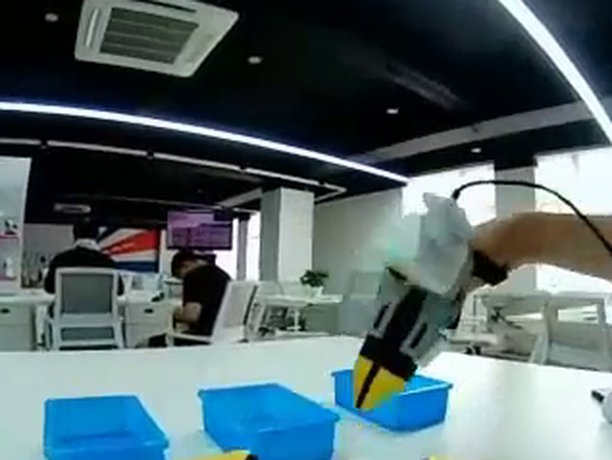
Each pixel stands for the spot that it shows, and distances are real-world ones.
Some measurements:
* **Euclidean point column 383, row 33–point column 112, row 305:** 2.6 m
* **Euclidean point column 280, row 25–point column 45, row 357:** 2.5 m
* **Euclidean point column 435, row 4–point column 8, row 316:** 3.6 m
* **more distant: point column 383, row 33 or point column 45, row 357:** Point column 383, row 33
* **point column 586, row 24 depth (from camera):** 2.1 m
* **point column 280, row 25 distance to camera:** 2.5 m
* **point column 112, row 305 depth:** 2.4 m
